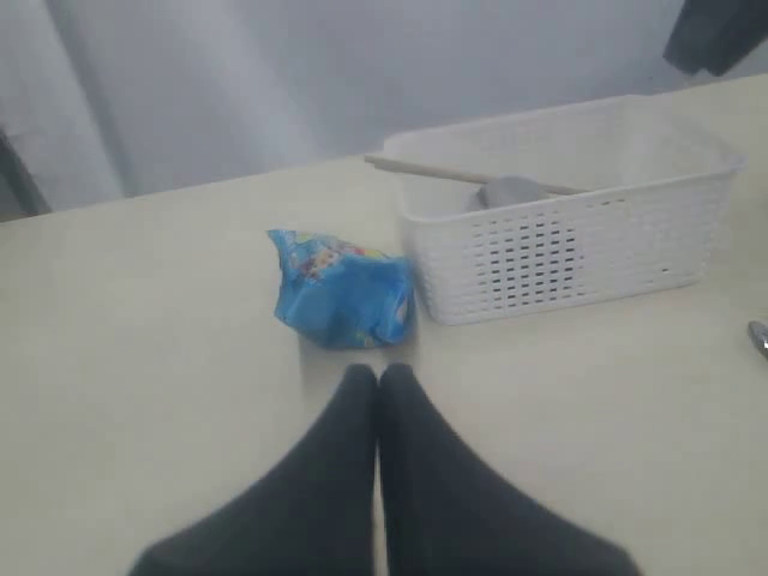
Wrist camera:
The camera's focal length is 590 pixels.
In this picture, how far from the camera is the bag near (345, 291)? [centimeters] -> Roughly 37.1 cm from the viewpoint.
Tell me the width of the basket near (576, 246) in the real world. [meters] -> The basket near (576, 246): about 0.208 m.
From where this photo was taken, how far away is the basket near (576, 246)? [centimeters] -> It's about 39.1 cm away.
